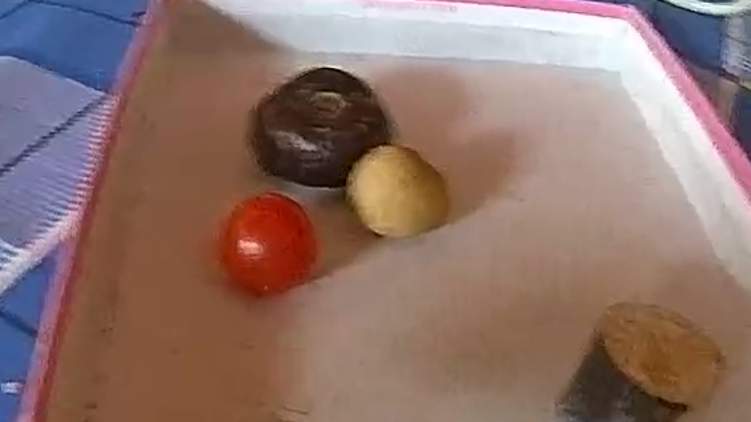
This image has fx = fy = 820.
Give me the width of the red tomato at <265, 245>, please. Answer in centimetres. Around 2.6 centimetres, I'd say.
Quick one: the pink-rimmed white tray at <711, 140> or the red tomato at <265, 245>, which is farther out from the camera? Probably the pink-rimmed white tray.
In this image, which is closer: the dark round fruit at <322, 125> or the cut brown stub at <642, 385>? It's the cut brown stub.
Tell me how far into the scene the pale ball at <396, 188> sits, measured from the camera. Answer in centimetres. Somewhere near 22.0 centimetres.
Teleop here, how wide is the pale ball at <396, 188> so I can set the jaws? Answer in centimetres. I'd put it at 2.5 centimetres.
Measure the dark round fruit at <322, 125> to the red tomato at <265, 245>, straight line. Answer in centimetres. I'd say 5.0 centimetres.
